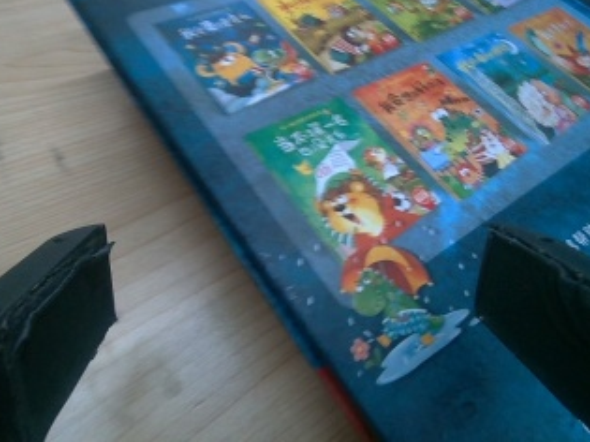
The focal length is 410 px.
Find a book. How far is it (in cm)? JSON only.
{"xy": [545, 102], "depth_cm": 15.5}
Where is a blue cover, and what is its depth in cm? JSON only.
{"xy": [437, 384], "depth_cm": 9.8}
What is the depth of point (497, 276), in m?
0.084
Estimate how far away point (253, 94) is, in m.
0.139
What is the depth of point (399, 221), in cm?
12.0
